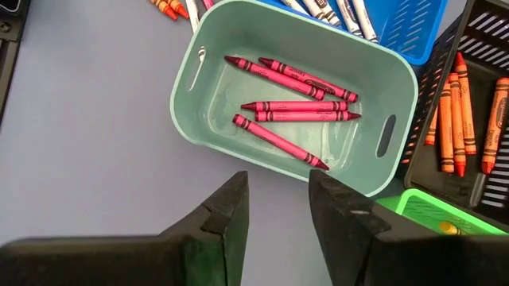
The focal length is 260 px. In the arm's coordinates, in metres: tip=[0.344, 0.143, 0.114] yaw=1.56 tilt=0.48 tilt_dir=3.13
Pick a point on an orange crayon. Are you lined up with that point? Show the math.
Orange crayon: pixel (469, 134)
Spot straight below the gripper: (267, 180)
Offset right in the image: about 0.177 m
Offset up in the image: about 0.040 m
Image right, in the arm's axes = (cos(yaw), sin(yaw)) = (cos(1.56), sin(1.56)) = (0.011, 1.000)
Image up, in the arm's axes = (-sin(yaw), cos(yaw)) = (-1.000, 0.011)
Move = offset right * image right + offset up * image up = 0.177 * (0.011, 1.000) + 0.040 * (-1.000, 0.011) = (-0.038, 0.177) m
Target = tip + move = (0.344, 0.143) + (-0.038, 0.177) = (0.306, 0.320) m
Length of the move = sqrt((-0.038)^2 + 0.177^2) = 0.181 m
Lined up (within 0.02 m)? 0.181 >= 0.02, so no
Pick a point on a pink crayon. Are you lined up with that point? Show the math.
Pink crayon: pixel (242, 122)
Spot straight below the gripper: (267, 180)
Offset right in the image: about -0.021 m
Offset up in the image: about 0.048 m
Image right, in the arm's axes = (cos(yaw), sin(yaw)) = (cos(1.56), sin(1.56)) = (0.011, 1.000)
Image up, in the arm's axes = (-sin(yaw), cos(yaw)) = (-1.000, 0.011)
Move = offset right * image right + offset up * image up = -0.021 * (0.011, 1.000) + 0.048 * (-1.000, 0.011) = (-0.048, -0.020) m
Target = tip + move = (0.344, 0.143) + (-0.048, -0.020) = (0.296, 0.123) m
Length of the move = sqrt((-0.048)^2 + (-0.020)^2) = 0.052 m
Lined up (within 0.02 m)? 0.052 >= 0.02, so no
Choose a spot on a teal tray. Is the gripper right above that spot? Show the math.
Teal tray: pixel (248, 30)
Spot straight below the gripper: (267, 180)
Offset right in the image: about -0.015 m
Offset up in the image: about 0.116 m
Image right, in the arm's axes = (cos(yaw), sin(yaw)) = (cos(1.56), sin(1.56)) = (0.011, 1.000)
Image up, in the arm's axes = (-sin(yaw), cos(yaw)) = (-1.000, 0.011)
Move = offset right * image right + offset up * image up = -0.015 * (0.011, 1.000) + 0.116 * (-1.000, 0.011) = (-0.116, -0.014) m
Target = tip + move = (0.344, 0.143) + (-0.116, -0.014) = (0.228, 0.129) m
Length of the move = sqrt((-0.116)^2 + (-0.014)^2) = 0.117 m
Lined up (within 0.02 m)? 0.117 >= 0.02, so no
